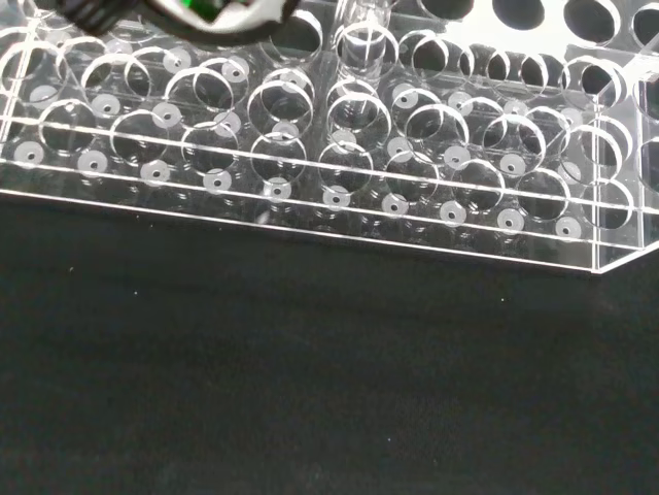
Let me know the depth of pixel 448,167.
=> around 25.9 centimeters
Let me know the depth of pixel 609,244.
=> around 24.9 centimeters
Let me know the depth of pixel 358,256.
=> around 25.1 centimeters
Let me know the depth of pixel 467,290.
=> around 25.3 centimeters
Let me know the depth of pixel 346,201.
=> around 25.1 centimeters
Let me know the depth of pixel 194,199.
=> around 24.7 centimeters
